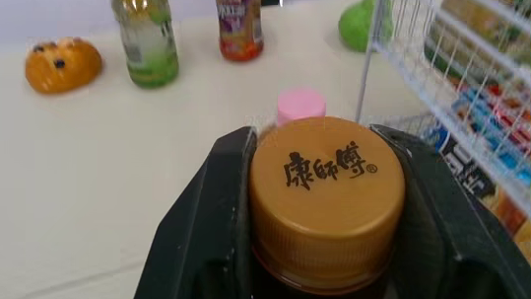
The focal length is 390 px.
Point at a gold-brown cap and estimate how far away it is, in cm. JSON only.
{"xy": [326, 193], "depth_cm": 6.9}
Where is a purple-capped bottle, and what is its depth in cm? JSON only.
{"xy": [236, 1], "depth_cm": 47.8}
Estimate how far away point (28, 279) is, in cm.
30.8
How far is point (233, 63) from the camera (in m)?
0.539
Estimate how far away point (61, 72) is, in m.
0.474
